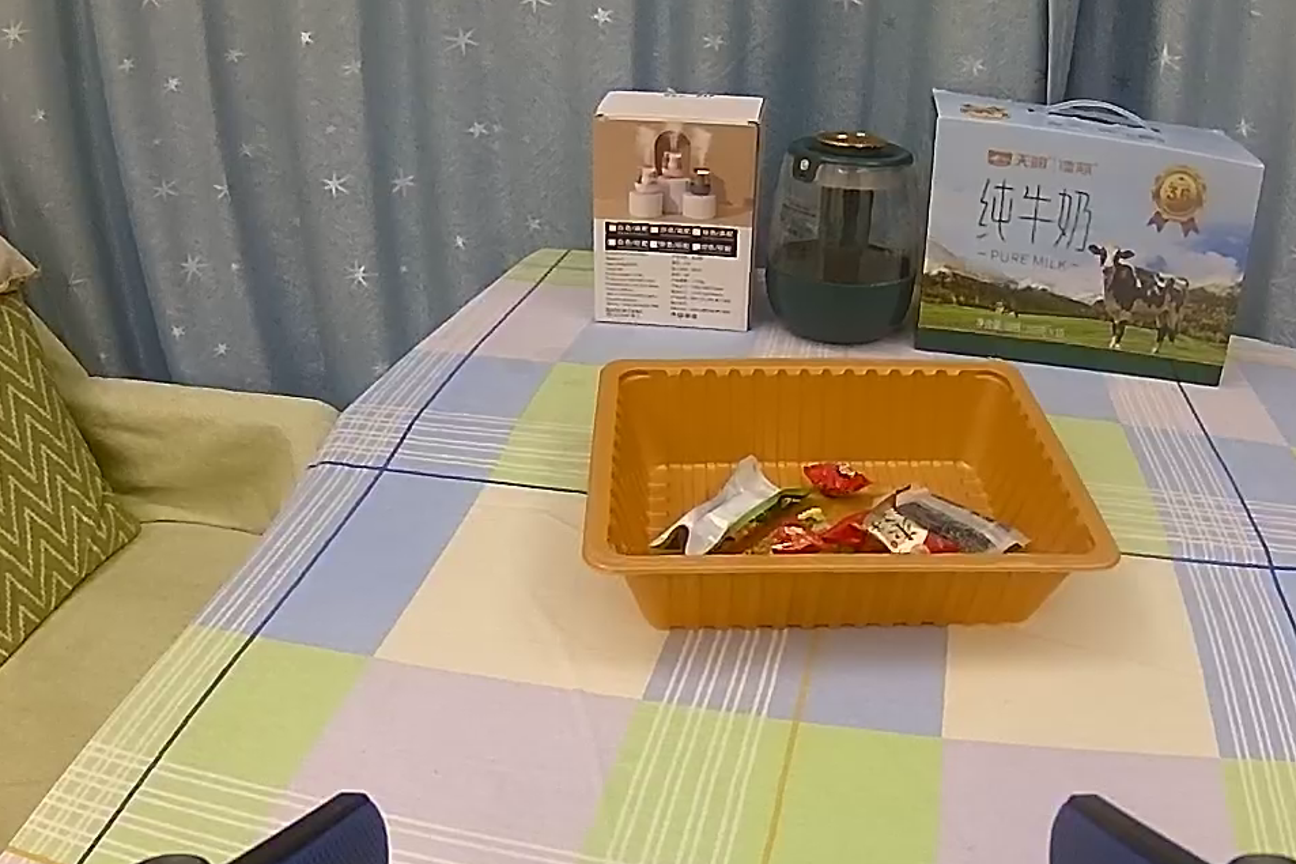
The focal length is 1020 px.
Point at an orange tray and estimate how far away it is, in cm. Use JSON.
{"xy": [1020, 588], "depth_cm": 51.7}
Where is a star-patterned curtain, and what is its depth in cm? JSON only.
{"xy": [340, 37], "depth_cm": 94.2}
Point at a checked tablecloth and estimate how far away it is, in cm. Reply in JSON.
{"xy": [503, 676], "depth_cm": 50.7}
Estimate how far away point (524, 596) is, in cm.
56.0
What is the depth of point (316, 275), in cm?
113.8
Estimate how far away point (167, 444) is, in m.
1.136
